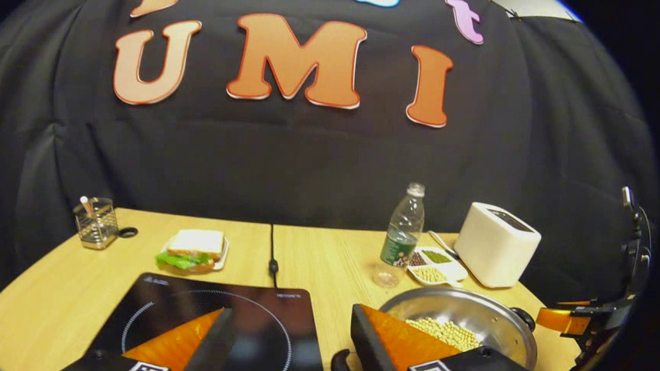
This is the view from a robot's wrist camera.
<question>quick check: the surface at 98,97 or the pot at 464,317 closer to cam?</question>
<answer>pot at 464,317</answer>
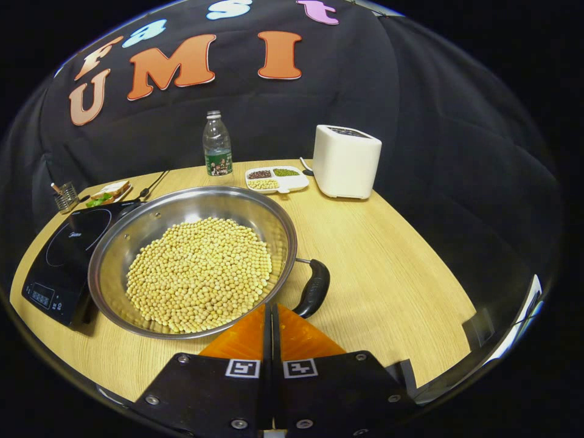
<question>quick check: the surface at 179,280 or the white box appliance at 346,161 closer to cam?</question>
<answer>surface at 179,280</answer>
